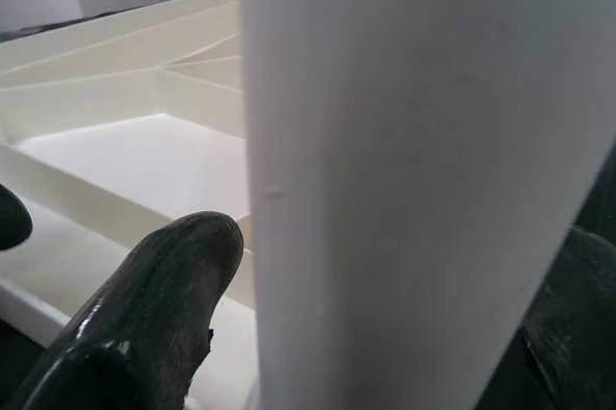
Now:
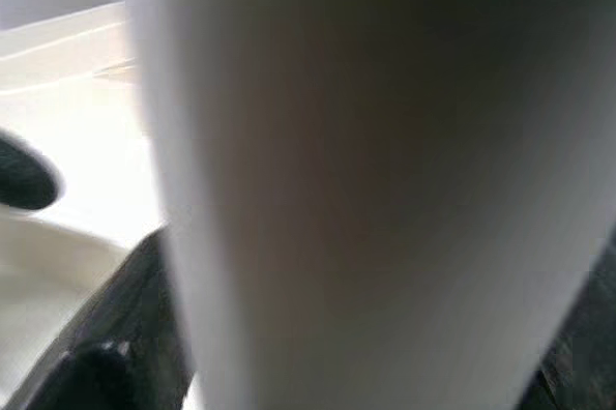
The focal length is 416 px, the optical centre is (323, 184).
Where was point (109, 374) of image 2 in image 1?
on the gripper
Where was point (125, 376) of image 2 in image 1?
on the gripper
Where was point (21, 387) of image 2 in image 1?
on the gripper
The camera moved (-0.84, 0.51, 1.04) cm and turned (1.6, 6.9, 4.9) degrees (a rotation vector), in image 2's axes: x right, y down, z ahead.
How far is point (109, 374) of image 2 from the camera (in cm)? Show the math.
Same point in image 1: it moves with the camera, so can't triangulate
Depth by eye: about 5.8 cm
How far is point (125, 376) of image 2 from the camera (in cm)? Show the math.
Same point in image 1: it moves with the camera, so can't triangulate
Depth by eye: about 5.9 cm
